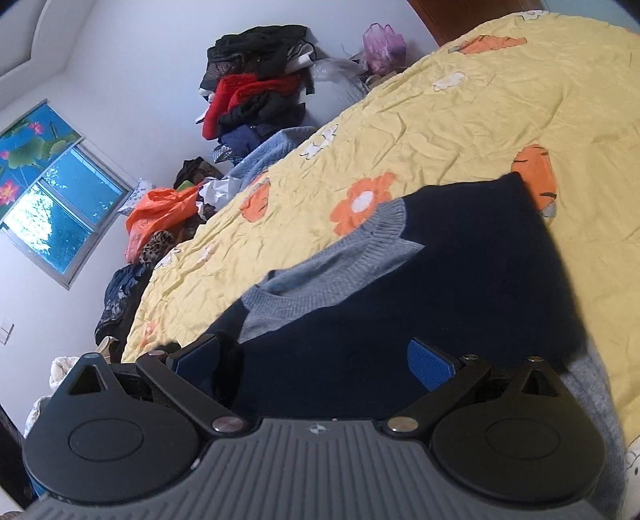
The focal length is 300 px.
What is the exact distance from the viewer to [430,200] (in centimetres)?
25.8

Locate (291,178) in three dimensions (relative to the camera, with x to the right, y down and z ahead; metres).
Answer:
(-0.049, -0.177, 0.569)

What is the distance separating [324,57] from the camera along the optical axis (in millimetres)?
1845

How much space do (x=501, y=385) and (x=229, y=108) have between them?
1.866 m

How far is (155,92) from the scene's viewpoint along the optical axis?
80.83 inches

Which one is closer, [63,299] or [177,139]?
[63,299]

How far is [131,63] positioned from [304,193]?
2.732 metres

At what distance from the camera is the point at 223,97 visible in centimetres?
150.5

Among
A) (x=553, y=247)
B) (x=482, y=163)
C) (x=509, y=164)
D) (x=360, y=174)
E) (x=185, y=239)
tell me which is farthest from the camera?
(x=185, y=239)

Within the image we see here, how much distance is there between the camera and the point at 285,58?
153.8 cm

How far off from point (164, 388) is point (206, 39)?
2.621 m

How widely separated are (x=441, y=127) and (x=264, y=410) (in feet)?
1.236

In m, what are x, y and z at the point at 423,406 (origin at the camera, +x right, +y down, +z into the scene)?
(0.026, 0.034, 0.063)

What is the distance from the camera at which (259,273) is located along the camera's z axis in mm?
422

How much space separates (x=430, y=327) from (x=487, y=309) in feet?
0.125

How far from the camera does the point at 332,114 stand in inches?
63.60

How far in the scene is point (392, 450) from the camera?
0.048 m

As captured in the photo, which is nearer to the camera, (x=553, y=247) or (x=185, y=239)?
(x=553, y=247)

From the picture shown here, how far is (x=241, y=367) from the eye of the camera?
281 mm

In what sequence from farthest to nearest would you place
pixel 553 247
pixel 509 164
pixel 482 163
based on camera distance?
pixel 482 163, pixel 509 164, pixel 553 247

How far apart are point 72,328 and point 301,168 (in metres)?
2.129

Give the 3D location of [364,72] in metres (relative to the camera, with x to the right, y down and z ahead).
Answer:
(0.323, -1.293, 1.649)

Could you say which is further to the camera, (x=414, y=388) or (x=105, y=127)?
(x=105, y=127)
